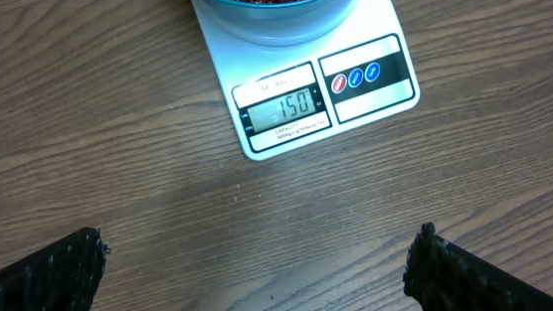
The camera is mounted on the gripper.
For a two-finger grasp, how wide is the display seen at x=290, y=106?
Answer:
Around 2.1 centimetres
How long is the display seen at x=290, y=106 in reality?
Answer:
Around 5.2 centimetres
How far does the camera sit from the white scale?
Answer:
Around 25.9 centimetres
